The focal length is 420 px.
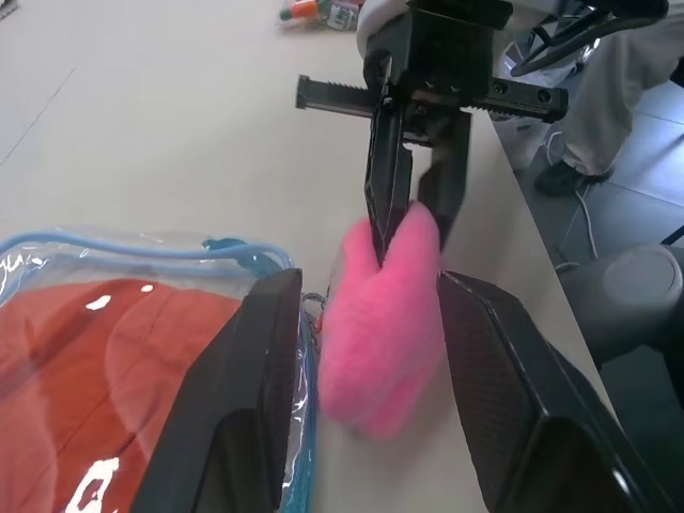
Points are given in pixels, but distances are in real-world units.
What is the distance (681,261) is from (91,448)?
44.9 cm

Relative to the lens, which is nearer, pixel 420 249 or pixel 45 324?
pixel 420 249

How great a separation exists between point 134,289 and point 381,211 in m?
0.16

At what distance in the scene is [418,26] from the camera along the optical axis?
152 millimetres

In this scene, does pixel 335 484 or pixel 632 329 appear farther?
pixel 632 329

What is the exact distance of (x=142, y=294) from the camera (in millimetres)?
238

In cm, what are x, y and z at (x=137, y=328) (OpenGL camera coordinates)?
(-10.9, -3.8, -22.3)

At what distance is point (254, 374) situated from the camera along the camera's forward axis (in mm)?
63

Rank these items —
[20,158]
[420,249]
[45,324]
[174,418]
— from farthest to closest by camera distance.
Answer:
1. [20,158]
2. [45,324]
3. [420,249]
4. [174,418]

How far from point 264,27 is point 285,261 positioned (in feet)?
1.13

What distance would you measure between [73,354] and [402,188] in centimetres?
18.6

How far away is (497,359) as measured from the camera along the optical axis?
69 millimetres

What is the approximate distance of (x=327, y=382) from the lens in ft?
0.45

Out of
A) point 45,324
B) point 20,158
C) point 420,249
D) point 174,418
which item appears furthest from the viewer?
point 20,158

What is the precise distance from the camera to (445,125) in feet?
0.59

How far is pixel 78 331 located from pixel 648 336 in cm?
44.7

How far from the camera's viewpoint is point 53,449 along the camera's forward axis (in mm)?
184

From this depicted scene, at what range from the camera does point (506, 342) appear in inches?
2.67

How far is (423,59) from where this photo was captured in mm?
156

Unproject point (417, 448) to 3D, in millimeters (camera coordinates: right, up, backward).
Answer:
(35, -89, -195)

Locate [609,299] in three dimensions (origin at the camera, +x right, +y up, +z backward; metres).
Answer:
(0.247, -0.039, -0.385)

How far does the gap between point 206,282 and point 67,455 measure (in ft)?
0.36

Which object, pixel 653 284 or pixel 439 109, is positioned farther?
pixel 653 284
